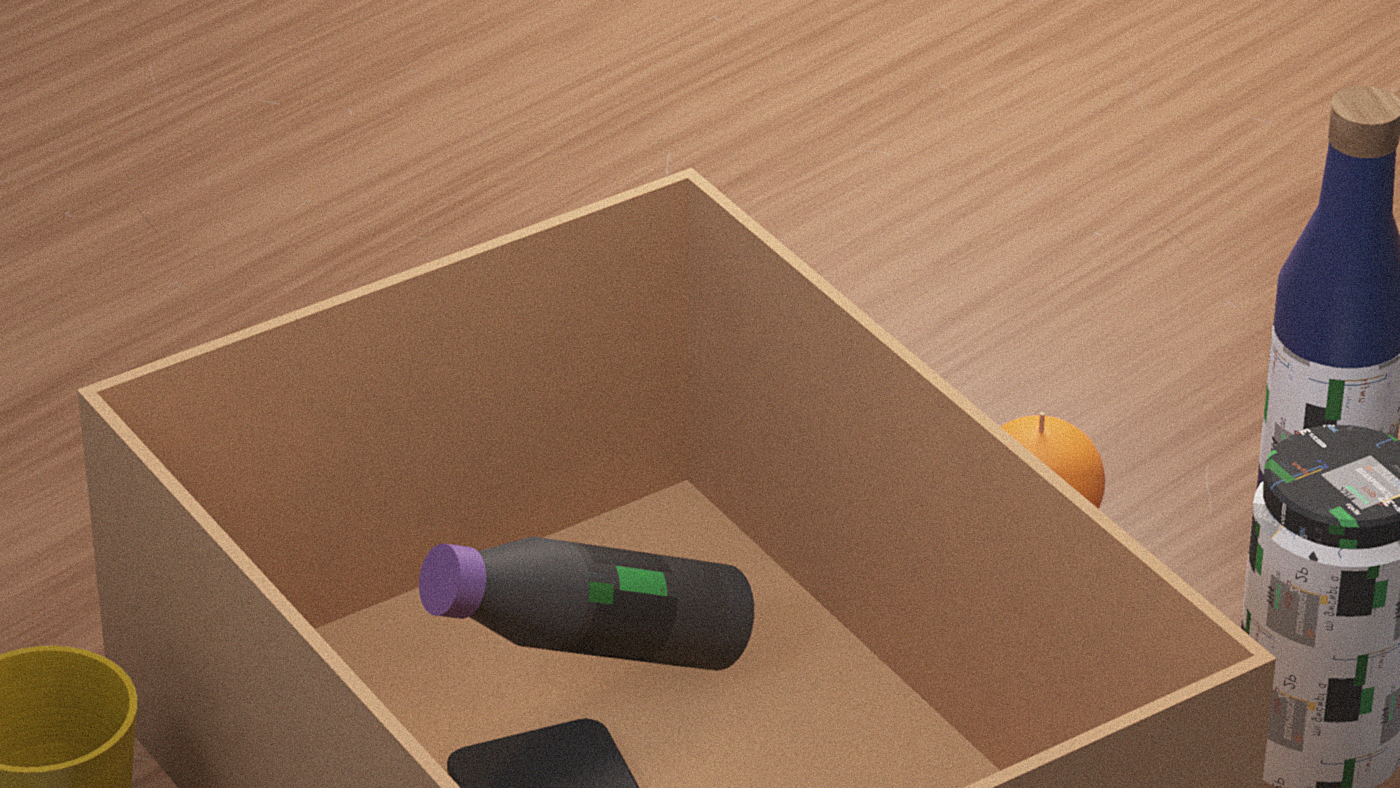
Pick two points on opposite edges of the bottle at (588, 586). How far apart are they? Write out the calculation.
Real size ≈ 4.6 cm
Edge pixels: (579, 653), (594, 545)
Apparent size = √((594 − 579)² + (653 − 545)²) = 109 px
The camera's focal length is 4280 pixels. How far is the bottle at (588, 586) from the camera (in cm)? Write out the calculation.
Distance = focal length × real size ÷ apparent size = 4280 × 4.6 ÷ 109 = 180.6 cm
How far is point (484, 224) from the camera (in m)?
2.145
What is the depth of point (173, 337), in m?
2.066
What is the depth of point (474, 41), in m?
2.284
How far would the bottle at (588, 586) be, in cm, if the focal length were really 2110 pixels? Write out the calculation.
Distance = focal length × real size ÷ apparent size = 2110 × 4.6 ÷ 109 = 89.0 cm
